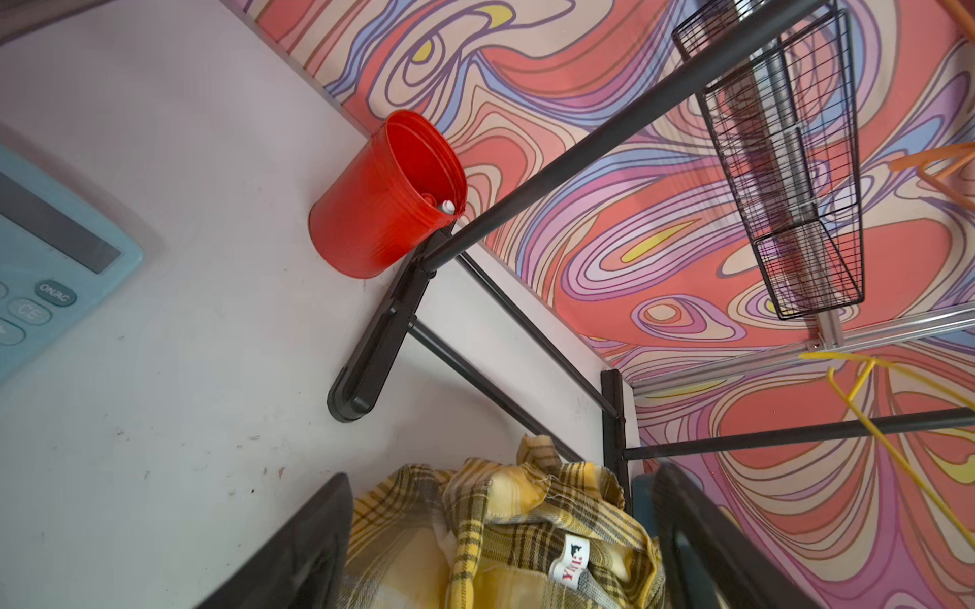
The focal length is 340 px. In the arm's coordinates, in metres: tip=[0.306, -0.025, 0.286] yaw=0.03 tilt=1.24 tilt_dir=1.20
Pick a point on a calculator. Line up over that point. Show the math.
Calculator: pixel (86, 255)
Where the gripper would land: (204, 523)
Error right in the picture ≈ -0.126 m
Error up in the picture ≈ 0.134 m
Picture right, in the arm's axes = (cos(yaw), sin(yaw)) = (cos(0.03), sin(0.03)) = (1.000, 0.030)
Picture up, in the arm's axes = (-sin(yaw), cos(yaw)) = (-0.030, 1.000)
Move = error right × picture right + error up × picture up = -0.126 × (1.000, 0.030) + 0.134 × (-0.030, 1.000) = (-0.130, 0.130) m
Goal = tip + move = (0.306, -0.025) + (-0.130, 0.130) = (0.176, 0.105) m
Distance to move = √((-0.130)² + 0.130²) = 0.184 m
Already lined up (within 0.02 m)? 0.184 ≥ 0.02, so no
